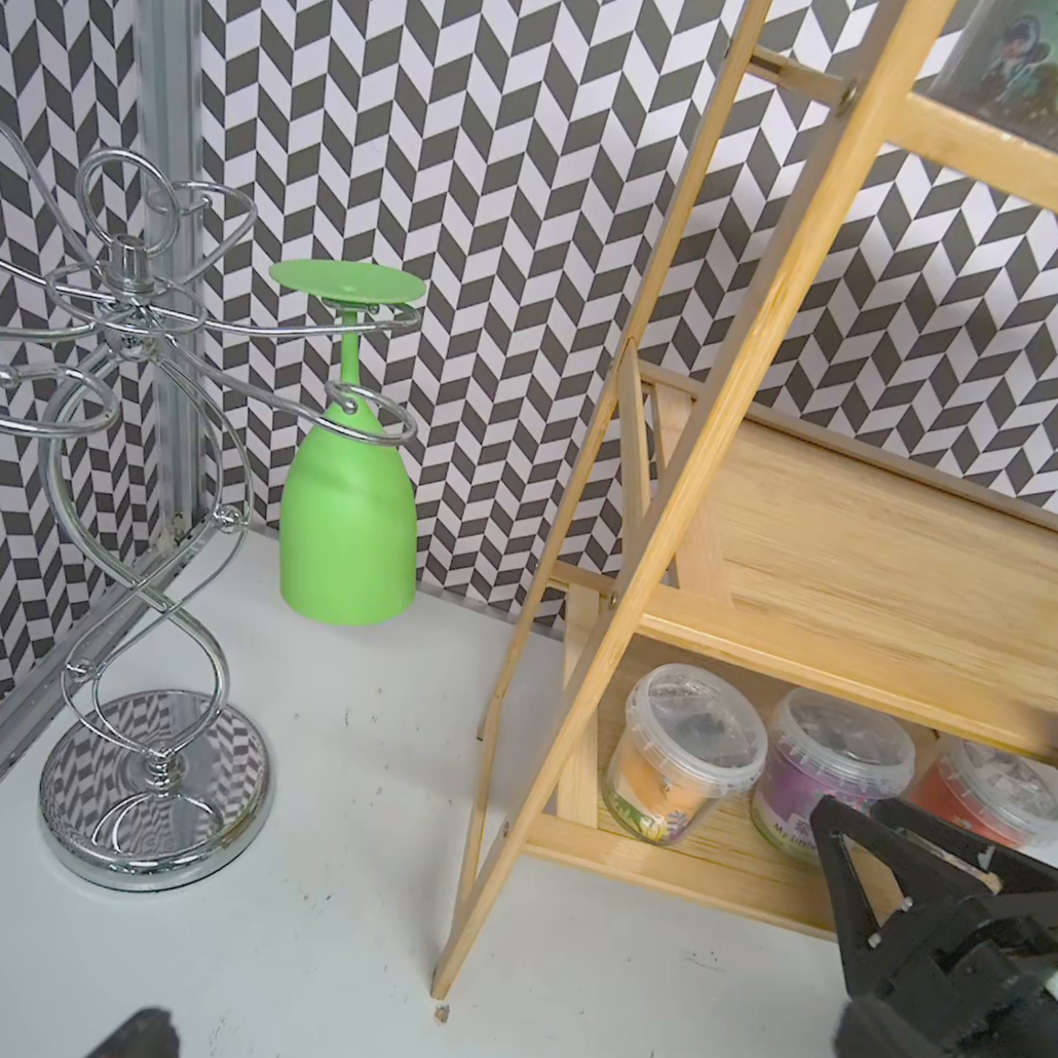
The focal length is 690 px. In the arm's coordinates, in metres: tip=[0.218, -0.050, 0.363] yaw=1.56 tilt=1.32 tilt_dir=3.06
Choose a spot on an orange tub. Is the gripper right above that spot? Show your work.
Orange tub: pixel (690, 730)
Spot straight below the gripper: below the picture
Offset right in the picture ≈ 0.148 m
Offset up in the picture ≈ 0.182 m
Picture right, in the arm's axes = (cos(yaw), sin(yaw)) = (cos(1.56), sin(1.56)) = (0.011, 1.000)
Picture up, in the arm's axes = (-sin(yaw), cos(yaw)) = (-1.000, 0.011)
Move = offset right · picture right + offset up · picture up = 0.148 · (0.011, 1.000) + 0.182 · (-1.000, 0.011) = (-0.180, 0.150) m
New position = tip + move = (0.218, -0.050) + (-0.180, 0.150) = (0.038, 0.100) m
Distance to move = √((-0.180)² + 0.150²) = 0.234 m
Lined up (within 0.02 m)? 0.234 ≥ 0.02, so no
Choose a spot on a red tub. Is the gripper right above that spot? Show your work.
Red tub: pixel (995, 791)
Spot straight below the gripper: below the picture
Offset right in the picture ≈ 0.315 m
Offset up in the picture ≈ 0.176 m
Picture right, in the arm's axes = (cos(yaw), sin(yaw)) = (cos(1.56), sin(1.56)) = (0.011, 1.000)
Picture up, in the arm's axes = (-sin(yaw), cos(yaw)) = (-1.000, 0.011)
Move = offset right · picture right + offset up · picture up = 0.315 · (0.011, 1.000) + 0.176 · (-1.000, 0.011) = (-0.173, 0.317) m
New position = tip + move = (0.218, -0.050) + (-0.173, 0.317) = (0.045, 0.267) m
Distance to move = √((-0.173)² + 0.317²) = 0.361 m
Lined up (within 0.02 m)? 0.361 ≥ 0.02, so no
